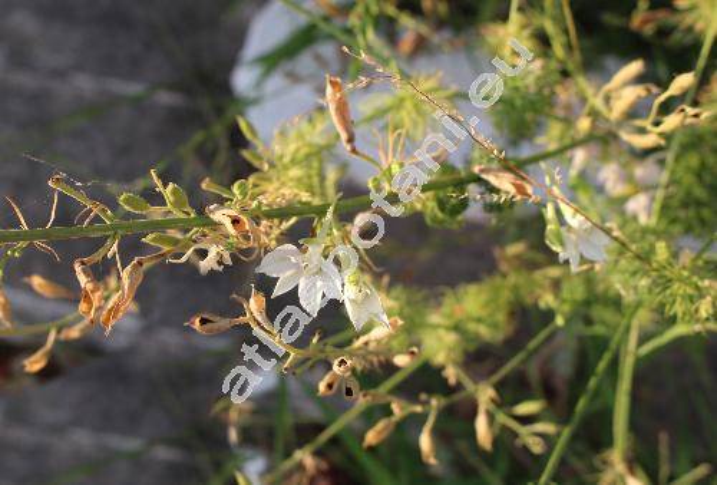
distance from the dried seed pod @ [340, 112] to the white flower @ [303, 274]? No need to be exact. ~3 centimeters.
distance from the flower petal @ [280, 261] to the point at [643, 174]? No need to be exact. ~18 centimeters.
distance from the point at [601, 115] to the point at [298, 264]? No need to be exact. ~13 centimeters.
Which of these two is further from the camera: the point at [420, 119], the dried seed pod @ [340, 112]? The point at [420, 119].
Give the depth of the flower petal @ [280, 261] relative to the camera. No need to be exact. ~29 centimeters.
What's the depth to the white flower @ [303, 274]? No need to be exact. ~30 centimeters.
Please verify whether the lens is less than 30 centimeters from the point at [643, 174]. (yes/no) No.
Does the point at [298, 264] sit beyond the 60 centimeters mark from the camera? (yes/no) No.
